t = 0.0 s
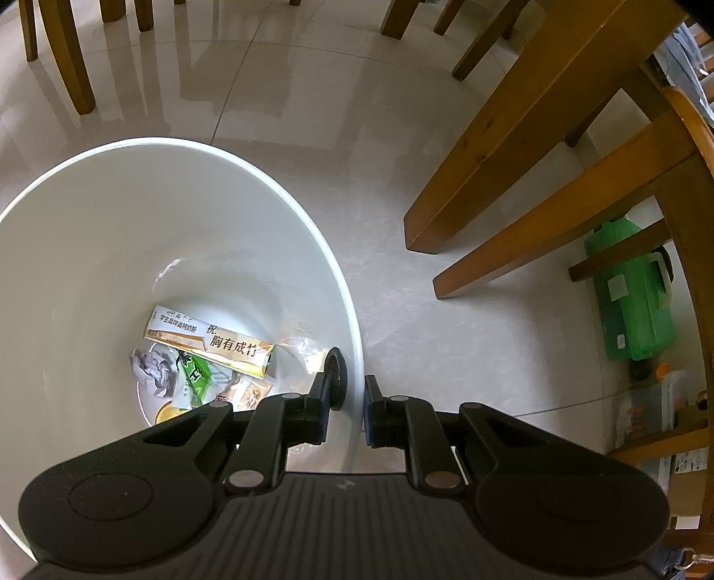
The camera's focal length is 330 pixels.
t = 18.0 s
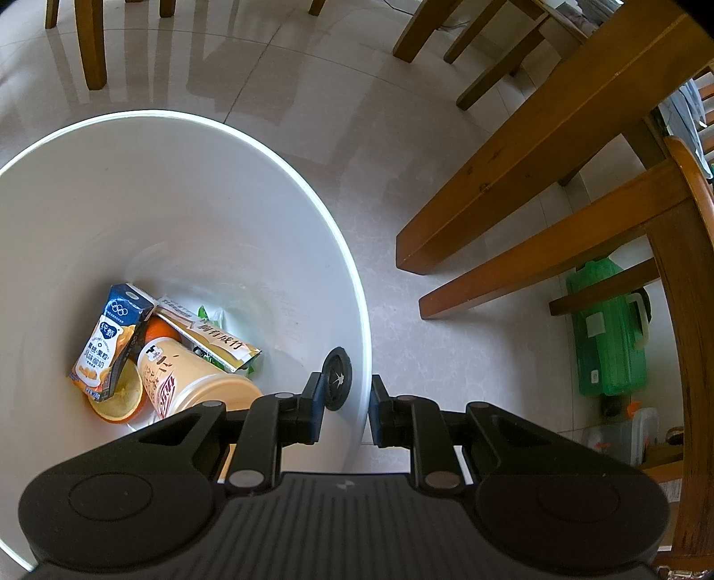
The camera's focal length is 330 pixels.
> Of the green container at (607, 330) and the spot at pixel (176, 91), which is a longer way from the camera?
the green container at (607, 330)
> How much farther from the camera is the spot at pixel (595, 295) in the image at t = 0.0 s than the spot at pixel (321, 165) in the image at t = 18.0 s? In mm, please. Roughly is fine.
118 millimetres
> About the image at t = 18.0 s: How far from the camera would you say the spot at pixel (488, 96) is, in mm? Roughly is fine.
approximately 853 millimetres
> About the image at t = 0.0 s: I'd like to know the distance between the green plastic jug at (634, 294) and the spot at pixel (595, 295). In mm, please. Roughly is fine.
approximately 99 millimetres
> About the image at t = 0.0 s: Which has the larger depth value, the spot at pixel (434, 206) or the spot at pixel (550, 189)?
the spot at pixel (550, 189)
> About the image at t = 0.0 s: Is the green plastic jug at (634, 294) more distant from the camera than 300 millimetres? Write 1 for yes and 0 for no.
1
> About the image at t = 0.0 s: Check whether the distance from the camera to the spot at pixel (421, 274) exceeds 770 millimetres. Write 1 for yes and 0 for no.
0
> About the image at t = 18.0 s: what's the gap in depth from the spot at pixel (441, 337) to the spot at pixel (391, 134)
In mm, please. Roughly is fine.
approximately 97 millimetres
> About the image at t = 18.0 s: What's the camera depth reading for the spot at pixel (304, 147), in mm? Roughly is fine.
approximately 477 millimetres
